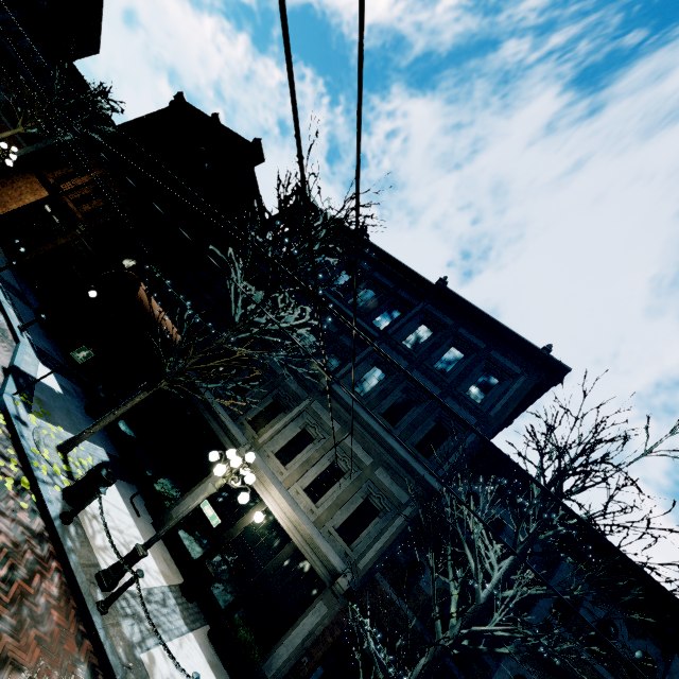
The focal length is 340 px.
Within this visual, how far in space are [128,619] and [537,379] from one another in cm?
1423

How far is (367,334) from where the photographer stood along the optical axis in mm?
14633

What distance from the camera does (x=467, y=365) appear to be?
13523 mm

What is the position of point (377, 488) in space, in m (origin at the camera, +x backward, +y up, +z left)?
(-11.30, -4.96, -1.25)

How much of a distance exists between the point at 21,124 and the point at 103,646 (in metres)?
26.2

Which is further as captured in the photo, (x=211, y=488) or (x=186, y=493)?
(x=186, y=493)

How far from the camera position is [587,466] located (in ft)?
21.6

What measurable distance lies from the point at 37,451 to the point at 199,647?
611 centimetres

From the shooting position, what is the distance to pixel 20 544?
5.91m

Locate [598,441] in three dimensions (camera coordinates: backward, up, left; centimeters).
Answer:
(-655, -198, -501)

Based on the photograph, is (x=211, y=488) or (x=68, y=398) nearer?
(x=211, y=488)

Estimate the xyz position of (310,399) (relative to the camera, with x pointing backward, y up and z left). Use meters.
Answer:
(-12.90, -2.28, 1.11)

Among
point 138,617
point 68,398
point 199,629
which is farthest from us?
point 68,398

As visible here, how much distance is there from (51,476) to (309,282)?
11.5 metres

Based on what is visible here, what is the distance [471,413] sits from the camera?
12477mm

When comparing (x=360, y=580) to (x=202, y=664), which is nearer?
(x=202, y=664)

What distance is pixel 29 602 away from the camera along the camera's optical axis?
529cm

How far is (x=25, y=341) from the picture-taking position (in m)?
12.1

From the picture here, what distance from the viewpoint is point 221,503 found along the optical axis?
11.1 metres

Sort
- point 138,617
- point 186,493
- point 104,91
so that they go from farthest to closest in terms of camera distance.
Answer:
point 104,91, point 186,493, point 138,617

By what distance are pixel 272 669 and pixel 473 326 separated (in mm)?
13116

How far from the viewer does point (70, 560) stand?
21.1 ft

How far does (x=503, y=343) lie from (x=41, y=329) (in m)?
19.6
